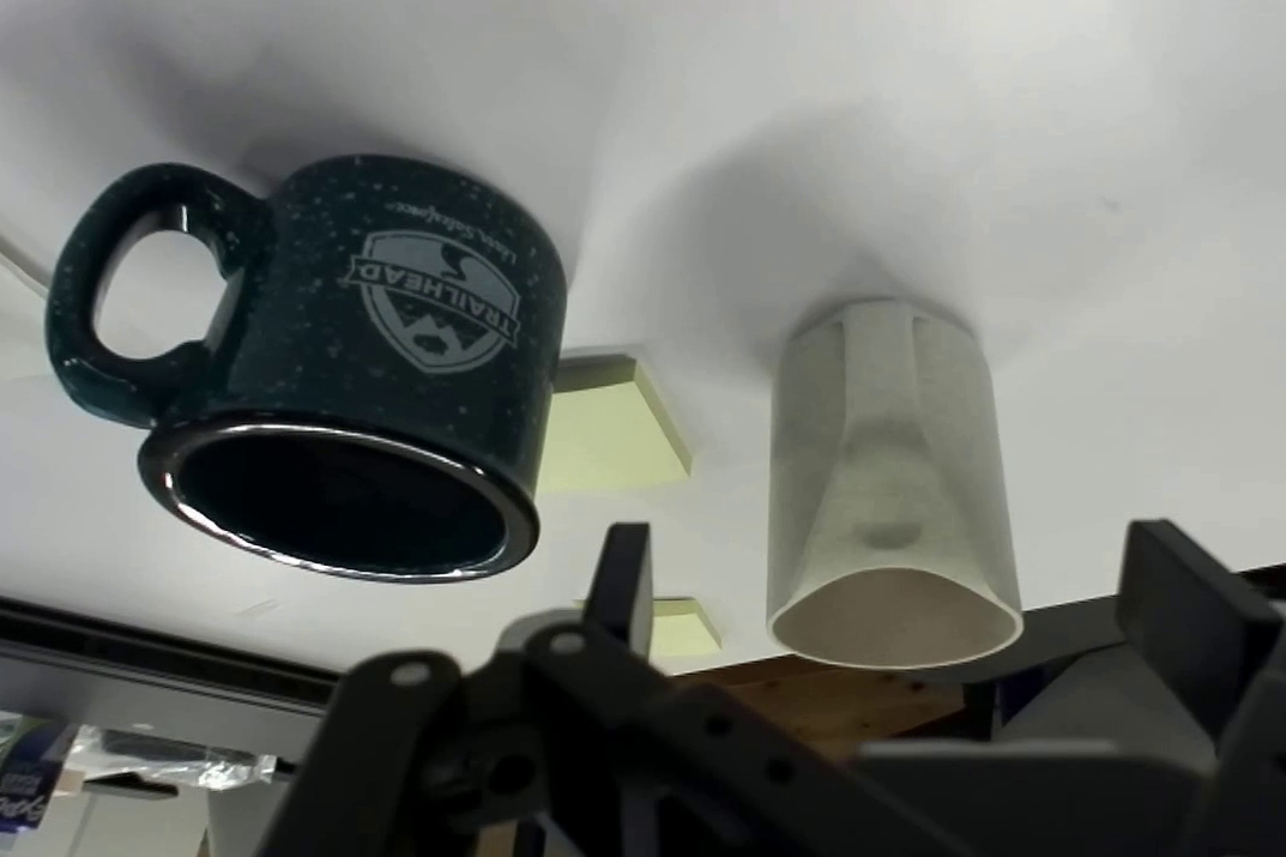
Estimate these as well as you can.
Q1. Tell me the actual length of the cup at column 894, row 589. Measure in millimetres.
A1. 129

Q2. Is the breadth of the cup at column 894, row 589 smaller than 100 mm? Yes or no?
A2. yes

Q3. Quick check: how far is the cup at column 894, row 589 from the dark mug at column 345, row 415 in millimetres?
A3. 191

